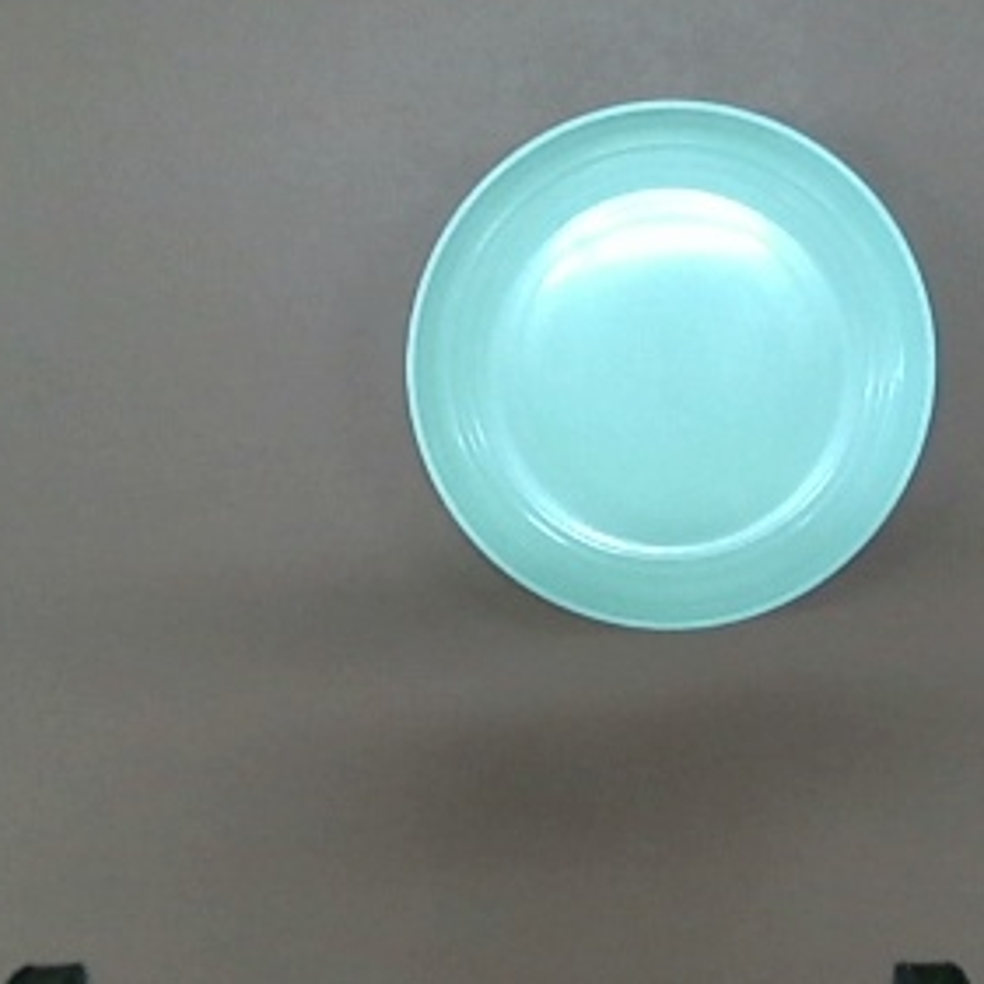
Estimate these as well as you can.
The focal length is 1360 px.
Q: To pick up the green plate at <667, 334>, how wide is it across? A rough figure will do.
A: Close to 20 cm.
